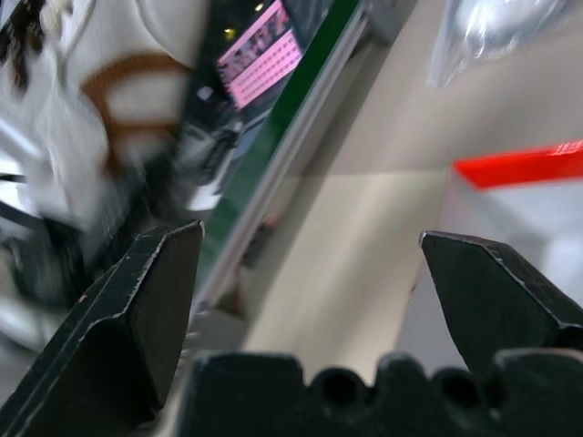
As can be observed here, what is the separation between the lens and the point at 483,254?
7.8cm

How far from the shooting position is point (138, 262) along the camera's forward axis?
6.9 centimetres

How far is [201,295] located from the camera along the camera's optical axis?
35.9cm

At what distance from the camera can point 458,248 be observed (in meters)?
0.088

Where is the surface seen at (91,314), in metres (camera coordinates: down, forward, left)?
(0.016, 0.059, 0.033)

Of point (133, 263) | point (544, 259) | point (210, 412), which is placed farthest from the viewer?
point (544, 259)

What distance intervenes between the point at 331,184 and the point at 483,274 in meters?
0.338

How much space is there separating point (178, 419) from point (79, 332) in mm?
23

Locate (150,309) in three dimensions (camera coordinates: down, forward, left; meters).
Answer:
(0.017, 0.065, 0.025)

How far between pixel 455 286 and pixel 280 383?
0.060 meters

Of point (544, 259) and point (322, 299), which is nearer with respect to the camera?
point (544, 259)

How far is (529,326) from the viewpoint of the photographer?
66mm

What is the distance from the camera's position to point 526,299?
0.067 meters

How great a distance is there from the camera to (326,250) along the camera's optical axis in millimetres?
358

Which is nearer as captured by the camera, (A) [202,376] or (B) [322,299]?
(A) [202,376]

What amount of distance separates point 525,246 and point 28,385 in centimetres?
24.4

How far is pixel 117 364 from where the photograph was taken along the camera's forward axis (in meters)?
0.062

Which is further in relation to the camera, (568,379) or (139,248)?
(139,248)

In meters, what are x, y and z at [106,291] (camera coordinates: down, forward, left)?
(0.013, 0.063, 0.032)

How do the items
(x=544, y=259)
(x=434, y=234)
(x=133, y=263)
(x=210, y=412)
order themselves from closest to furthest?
1. (x=210, y=412)
2. (x=133, y=263)
3. (x=434, y=234)
4. (x=544, y=259)

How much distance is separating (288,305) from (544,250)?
22.1cm

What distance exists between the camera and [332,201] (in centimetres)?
39.4

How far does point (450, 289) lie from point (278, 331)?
0.902 ft
